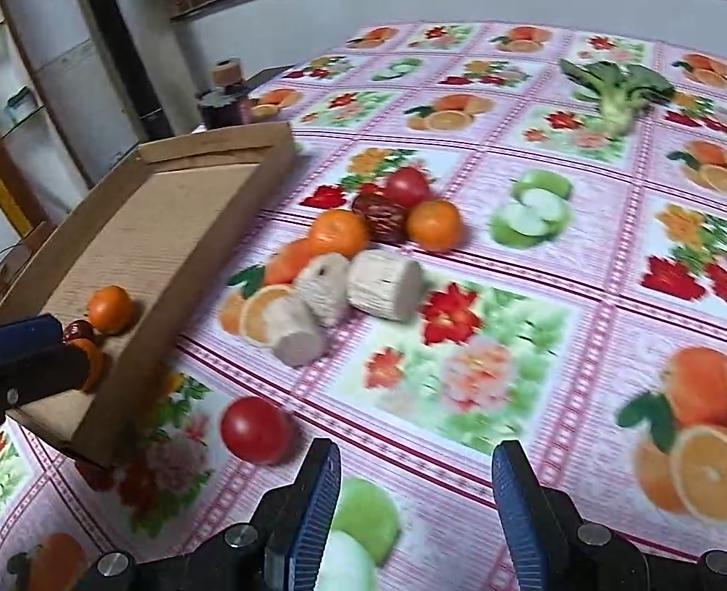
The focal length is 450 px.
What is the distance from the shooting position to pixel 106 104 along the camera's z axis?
184.0cm

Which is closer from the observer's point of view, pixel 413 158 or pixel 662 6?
pixel 413 158

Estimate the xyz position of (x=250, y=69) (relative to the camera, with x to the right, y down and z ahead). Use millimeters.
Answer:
(-533, -1038, 1820)

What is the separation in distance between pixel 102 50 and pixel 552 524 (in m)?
2.18

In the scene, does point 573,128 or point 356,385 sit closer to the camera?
point 356,385

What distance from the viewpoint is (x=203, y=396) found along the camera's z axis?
232 mm

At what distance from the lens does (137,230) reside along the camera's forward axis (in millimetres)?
371

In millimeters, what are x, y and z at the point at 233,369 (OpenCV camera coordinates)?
(-73, 40, 240)

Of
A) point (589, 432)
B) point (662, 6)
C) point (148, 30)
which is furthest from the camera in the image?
point (148, 30)

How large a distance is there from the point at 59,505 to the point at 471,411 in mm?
241

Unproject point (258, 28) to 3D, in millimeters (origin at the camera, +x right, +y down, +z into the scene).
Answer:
(-470, -1141, 1630)

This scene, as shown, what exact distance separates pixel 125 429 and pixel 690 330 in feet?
1.03

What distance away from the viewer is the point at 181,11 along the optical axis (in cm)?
170.1

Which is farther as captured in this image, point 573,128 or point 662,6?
point 662,6

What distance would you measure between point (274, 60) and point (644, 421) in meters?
1.96

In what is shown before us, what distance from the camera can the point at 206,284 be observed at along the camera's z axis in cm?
28.8

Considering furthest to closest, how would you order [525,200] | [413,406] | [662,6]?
1. [662,6]
2. [525,200]
3. [413,406]

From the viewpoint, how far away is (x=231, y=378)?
0.774ft

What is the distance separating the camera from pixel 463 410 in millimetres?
191

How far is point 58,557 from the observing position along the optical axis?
17.2 cm

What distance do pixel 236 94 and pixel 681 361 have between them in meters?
0.47

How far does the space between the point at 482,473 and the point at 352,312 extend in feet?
0.38

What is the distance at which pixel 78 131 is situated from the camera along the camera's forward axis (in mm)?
1757
